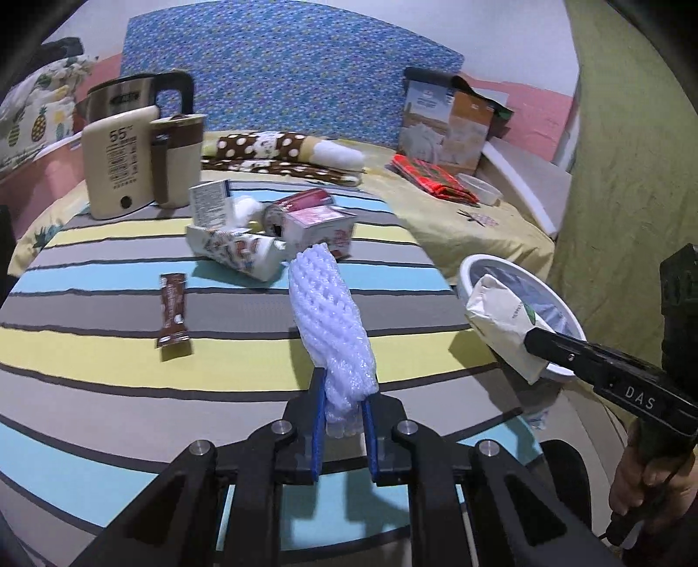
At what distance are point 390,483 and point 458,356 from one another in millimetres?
182

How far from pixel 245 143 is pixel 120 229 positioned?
53.0 centimetres

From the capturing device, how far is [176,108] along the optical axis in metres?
0.875

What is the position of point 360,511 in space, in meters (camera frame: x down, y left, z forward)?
(0.115, -0.008, 0.118)

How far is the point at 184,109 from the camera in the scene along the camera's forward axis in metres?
0.287

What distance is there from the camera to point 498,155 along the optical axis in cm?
107.2

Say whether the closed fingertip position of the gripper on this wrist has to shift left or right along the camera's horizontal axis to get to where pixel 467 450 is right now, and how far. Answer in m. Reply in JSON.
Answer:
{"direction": "right", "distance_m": 0.038}

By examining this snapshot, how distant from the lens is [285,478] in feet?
0.207

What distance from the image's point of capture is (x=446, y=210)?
76.6cm

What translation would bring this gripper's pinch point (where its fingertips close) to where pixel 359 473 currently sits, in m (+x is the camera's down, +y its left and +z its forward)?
(0.064, -0.008, 0.005)

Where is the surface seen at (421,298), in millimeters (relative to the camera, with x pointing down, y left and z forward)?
(-7, -78, 273)

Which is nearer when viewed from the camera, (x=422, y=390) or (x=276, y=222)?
(x=422, y=390)

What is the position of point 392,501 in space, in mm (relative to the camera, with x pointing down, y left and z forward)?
(114, -27, 125)

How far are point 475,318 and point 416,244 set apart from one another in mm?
198

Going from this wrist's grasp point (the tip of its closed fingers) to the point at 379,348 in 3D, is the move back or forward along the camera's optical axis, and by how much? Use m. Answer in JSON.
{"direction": "forward", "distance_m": 0.082}

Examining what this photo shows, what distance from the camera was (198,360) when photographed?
0.542 feet

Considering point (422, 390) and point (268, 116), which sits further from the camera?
point (268, 116)

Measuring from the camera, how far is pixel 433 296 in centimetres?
28.1

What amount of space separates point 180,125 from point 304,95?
118.1 centimetres

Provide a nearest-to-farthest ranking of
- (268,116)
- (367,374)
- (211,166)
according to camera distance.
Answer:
(367,374) → (211,166) → (268,116)

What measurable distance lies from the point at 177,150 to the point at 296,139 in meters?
0.503

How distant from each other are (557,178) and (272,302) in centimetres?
125.1

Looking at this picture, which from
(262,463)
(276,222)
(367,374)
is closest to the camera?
(262,463)

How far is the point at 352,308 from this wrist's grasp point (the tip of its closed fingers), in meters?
0.034

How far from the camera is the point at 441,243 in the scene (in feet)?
2.215

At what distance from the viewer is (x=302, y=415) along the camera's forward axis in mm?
85

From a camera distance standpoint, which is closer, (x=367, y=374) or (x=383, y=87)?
(x=367, y=374)
